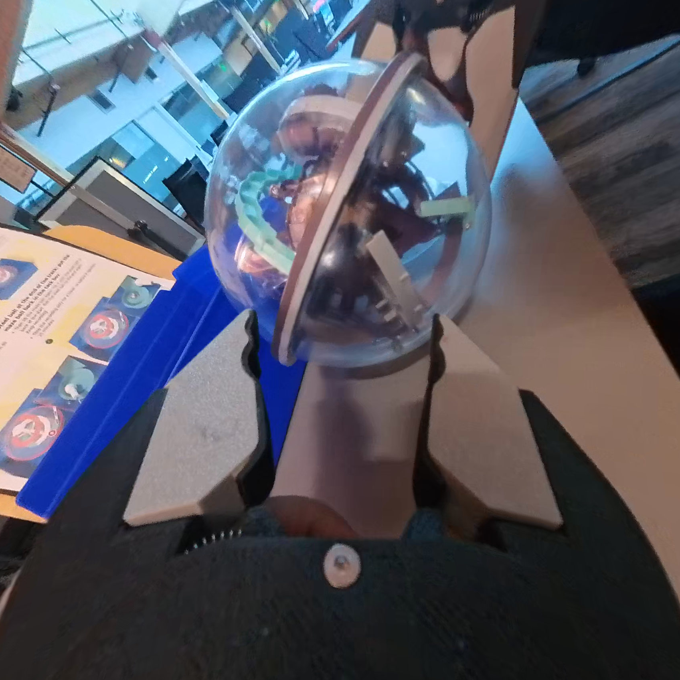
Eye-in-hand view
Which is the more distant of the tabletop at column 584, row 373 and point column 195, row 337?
point column 195, row 337

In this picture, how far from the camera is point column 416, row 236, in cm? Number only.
13.4

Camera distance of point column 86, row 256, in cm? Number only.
43.9

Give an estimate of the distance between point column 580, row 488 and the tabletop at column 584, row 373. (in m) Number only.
0.102

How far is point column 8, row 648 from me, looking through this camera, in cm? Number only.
4.5

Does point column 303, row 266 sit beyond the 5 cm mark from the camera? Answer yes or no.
Yes

